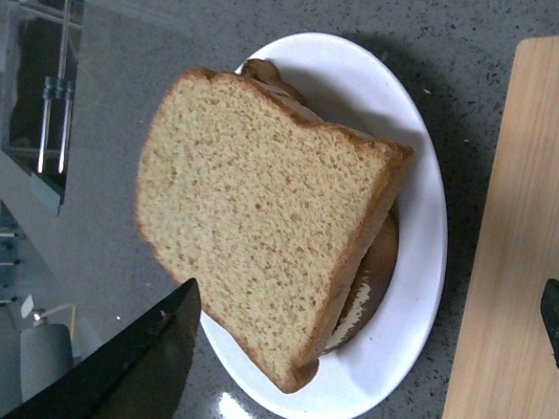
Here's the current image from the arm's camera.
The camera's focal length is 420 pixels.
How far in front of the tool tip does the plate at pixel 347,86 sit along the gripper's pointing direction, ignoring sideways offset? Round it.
about 4 in

